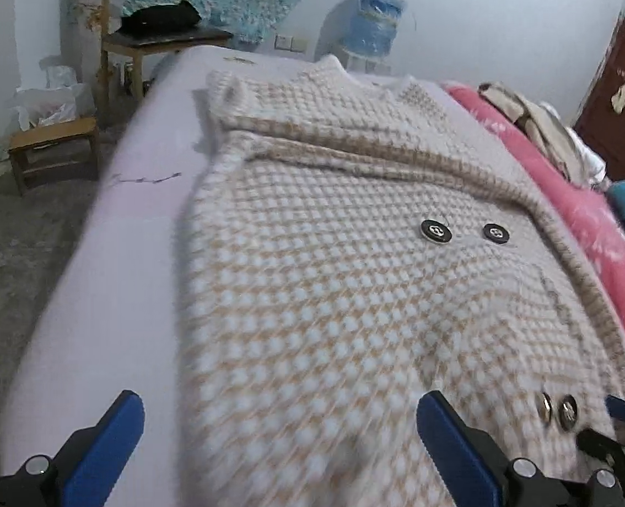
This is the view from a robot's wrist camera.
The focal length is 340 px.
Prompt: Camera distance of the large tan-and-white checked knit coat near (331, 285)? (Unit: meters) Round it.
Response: Close to 0.20 meters.

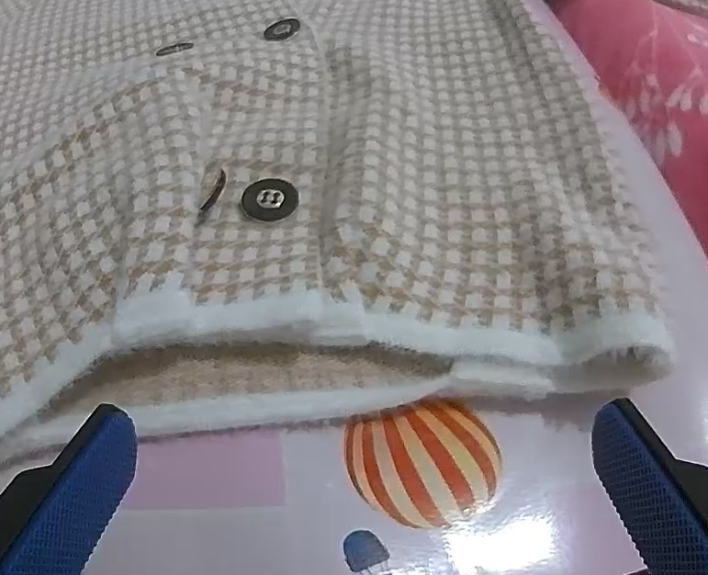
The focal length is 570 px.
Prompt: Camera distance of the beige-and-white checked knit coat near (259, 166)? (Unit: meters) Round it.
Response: Close to 0.25 meters.

